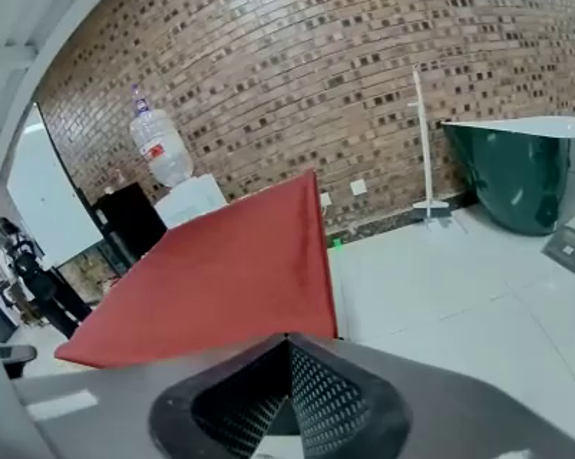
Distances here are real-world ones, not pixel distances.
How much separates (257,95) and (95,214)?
3.812ft

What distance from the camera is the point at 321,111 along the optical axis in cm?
118.1

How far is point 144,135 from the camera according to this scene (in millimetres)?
1010

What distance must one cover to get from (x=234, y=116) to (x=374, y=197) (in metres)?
1.055

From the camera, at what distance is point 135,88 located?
0.968 metres

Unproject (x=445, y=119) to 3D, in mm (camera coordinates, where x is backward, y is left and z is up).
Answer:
(-1100, -991, 693)

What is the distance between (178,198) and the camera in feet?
3.682

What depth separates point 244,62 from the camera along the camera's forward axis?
3.533ft

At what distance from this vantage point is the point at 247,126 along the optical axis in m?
1.268

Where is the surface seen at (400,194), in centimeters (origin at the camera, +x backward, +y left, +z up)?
(-137.3, -77.4, 24.1)

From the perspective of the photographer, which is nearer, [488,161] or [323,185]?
[488,161]

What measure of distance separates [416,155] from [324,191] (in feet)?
2.138

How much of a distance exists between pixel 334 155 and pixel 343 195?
0.278 m

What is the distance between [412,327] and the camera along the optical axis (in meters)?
0.834

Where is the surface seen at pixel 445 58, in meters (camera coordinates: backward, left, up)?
(-0.920, -0.941, 1.030)

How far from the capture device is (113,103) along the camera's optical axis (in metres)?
1.220

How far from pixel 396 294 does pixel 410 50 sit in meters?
1.384

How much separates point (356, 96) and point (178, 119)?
3.722 ft

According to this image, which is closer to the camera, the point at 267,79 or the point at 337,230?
the point at 267,79

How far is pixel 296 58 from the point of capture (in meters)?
1.045
